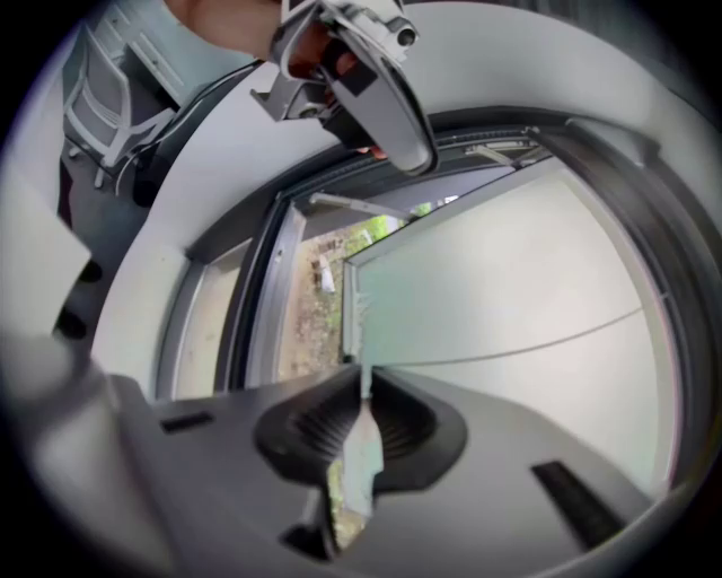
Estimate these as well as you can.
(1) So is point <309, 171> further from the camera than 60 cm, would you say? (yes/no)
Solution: no
